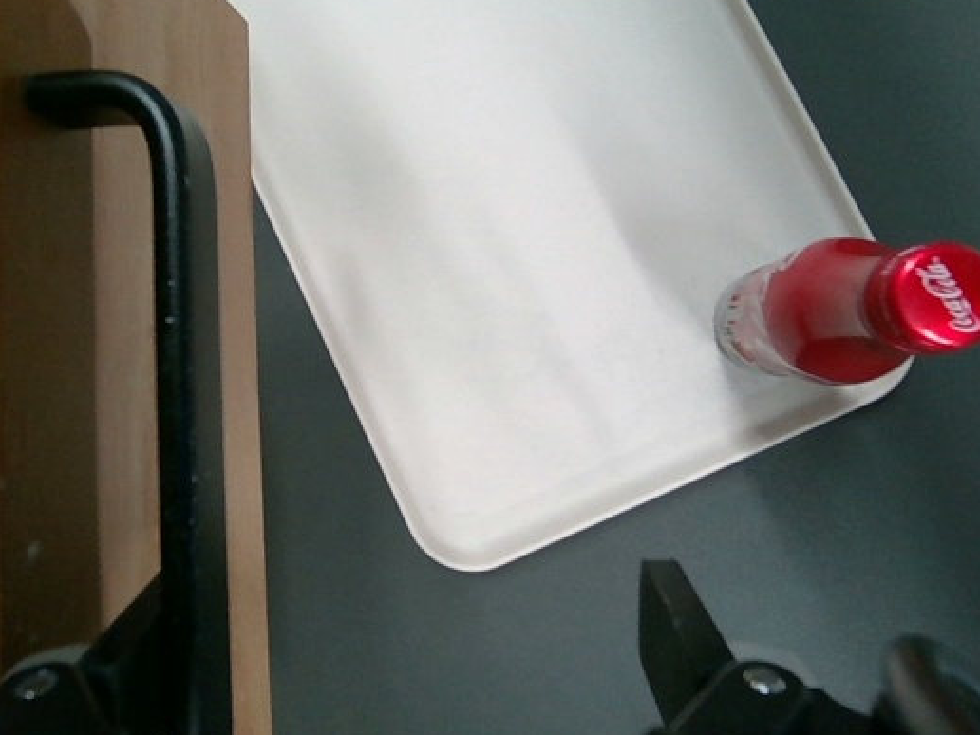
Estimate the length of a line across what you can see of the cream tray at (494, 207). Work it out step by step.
Actual size ≈ 27.2 cm
Edge pixels: (293, 267), (773, 52)
Size in pixels = √((773 - 293)² + (267 - 52)²) = 526 px
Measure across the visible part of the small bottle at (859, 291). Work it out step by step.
Actual size ≈ 4.9 cm
Edge pixels: (859, 238), (859, 382)
Size in pixels = 382 - 238 = 144 px
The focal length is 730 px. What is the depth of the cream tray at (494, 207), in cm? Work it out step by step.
Depth = focal length · actual size / size in pixels = 730 · 27.2 / 526 = 37.7 cm
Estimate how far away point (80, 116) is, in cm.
13.9
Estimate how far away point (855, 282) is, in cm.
21.1
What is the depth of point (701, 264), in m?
0.371
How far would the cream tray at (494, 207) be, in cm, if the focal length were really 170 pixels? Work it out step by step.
Depth = focal length · actual size / size in pixels = 170 · 27.2 / 526 = 8.8 cm
